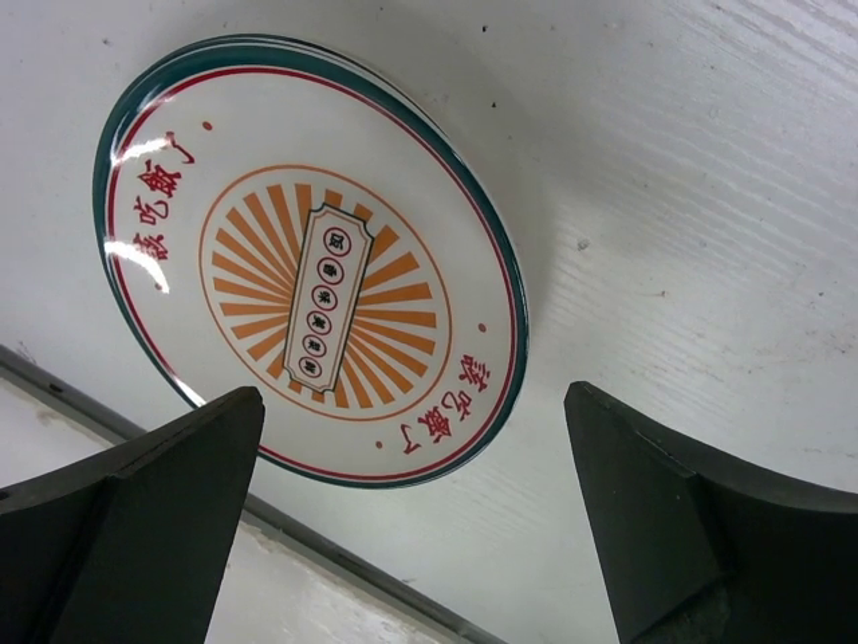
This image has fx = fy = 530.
Question: Width across the plate @ [302, 242], please.
Answer: About 177 millimetres.

